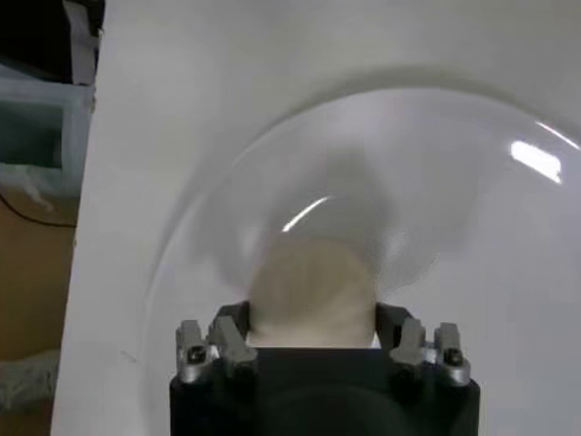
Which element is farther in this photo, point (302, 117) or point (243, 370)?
point (302, 117)

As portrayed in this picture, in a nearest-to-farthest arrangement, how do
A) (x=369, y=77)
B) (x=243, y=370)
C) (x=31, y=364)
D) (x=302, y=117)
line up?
(x=243, y=370) → (x=302, y=117) → (x=369, y=77) → (x=31, y=364)

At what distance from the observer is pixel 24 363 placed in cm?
98.4

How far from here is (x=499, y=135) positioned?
0.763 feet

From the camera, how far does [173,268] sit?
23.5 centimetres

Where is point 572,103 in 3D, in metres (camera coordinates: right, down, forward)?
(0.183, -0.074, 0.252)

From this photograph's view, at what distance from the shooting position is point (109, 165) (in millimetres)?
260

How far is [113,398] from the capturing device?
254mm

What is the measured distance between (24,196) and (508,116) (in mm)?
965

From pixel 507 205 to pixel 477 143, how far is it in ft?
0.144

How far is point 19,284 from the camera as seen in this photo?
1021mm

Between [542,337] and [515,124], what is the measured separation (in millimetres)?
134

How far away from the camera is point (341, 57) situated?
0.845 feet

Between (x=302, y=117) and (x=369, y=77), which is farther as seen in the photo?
(x=369, y=77)

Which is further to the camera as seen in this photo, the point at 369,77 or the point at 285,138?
the point at 369,77

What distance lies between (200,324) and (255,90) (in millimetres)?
154

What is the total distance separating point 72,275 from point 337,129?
0.196 m

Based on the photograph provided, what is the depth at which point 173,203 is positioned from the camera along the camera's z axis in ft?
0.846

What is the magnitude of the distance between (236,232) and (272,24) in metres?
0.140

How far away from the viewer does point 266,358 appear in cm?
16.2

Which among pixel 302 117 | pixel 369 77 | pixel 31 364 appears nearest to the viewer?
pixel 302 117

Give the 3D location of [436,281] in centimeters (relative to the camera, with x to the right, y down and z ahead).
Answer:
(9.3, 4.0, 24.9)

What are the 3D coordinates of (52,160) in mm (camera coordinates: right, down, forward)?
(-485, -117, 799)
